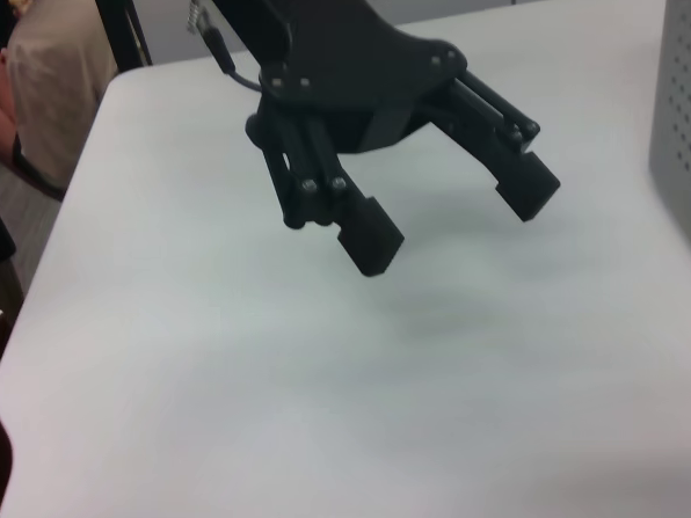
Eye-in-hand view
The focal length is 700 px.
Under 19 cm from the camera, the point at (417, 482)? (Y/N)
N
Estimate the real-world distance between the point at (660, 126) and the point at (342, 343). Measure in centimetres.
19.5 cm
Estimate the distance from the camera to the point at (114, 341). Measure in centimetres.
34.9 cm
